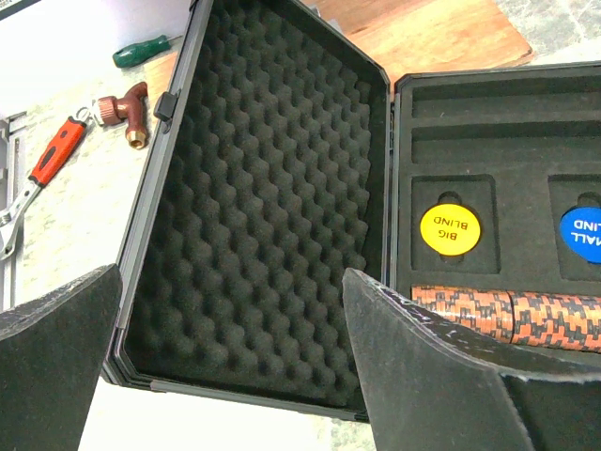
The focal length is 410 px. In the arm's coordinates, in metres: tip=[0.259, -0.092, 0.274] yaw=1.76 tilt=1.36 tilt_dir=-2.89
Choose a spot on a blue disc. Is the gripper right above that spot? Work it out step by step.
Blue disc: at (594, 232)
Spot straight below the gripper: (291, 348)
Gap right in the image ≈ 0.239 m
Gap up in the image ≈ 0.093 m
Image right, in the arm's axes = (cos(yaw), sin(yaw)) = (cos(1.76), sin(1.76)) = (-0.188, 0.982)
Image up, in the arm's axes = (-sin(yaw), cos(yaw)) = (-0.982, -0.188)
Move = gap right * image right + gap up * image up = 0.239 * (-0.188, 0.982) + 0.093 * (-0.982, -0.188) = (-0.136, 0.217) m
New position = tip + move = (0.259, -0.092) + (-0.136, 0.217) = (0.123, 0.125) m
Length of the move = sqrt((-0.136)^2 + 0.217^2) = 0.256 m
Lined up (within 0.02 m)? 0.256 >= 0.02, so no
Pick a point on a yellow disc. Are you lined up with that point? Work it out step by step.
Yellow disc: at (448, 225)
Spot straight below the gripper: (291, 348)
Gap right in the image ≈ 0.134 m
Gap up in the image ≈ 0.113 m
Image right, in the arm's axes = (cos(yaw), sin(yaw)) = (cos(1.76), sin(1.76)) = (-0.188, 0.982)
Image up, in the arm's axes = (-sin(yaw), cos(yaw)) = (-0.982, -0.188)
Move = gap right * image right + gap up * image up = 0.134 * (-0.188, 0.982) + 0.113 * (-0.982, -0.188) = (-0.136, 0.110) m
New position = tip + move = (0.259, -0.092) + (-0.136, 0.110) = (0.123, 0.018) m
Length of the move = sqrt((-0.136)^2 + 0.110^2) = 0.175 m
Lined up (within 0.02 m)? 0.175 >= 0.02, so no
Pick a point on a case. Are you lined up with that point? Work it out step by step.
Case: at (301, 166)
Spot straight below the gripper: (291, 348)
Gap right in the image ≈ 0.014 m
Gap up in the image ≈ 0.143 m
Image right, in the arm's axes = (cos(yaw), sin(yaw)) = (cos(1.76), sin(1.76)) = (-0.188, 0.982)
Image up, in the arm's axes = (-sin(yaw), cos(yaw)) = (-0.982, -0.188)
Move = gap right * image right + gap up * image up = 0.014 * (-0.188, 0.982) + 0.143 * (-0.982, -0.188) = (-0.143, -0.013) m
New position = tip + move = (0.259, -0.092) + (-0.143, -0.013) = (0.116, -0.105) m
Length of the move = sqrt((-0.143)^2 + (-0.013)^2) = 0.144 m
Lined up (within 0.02 m)? 0.144 >= 0.02, so no
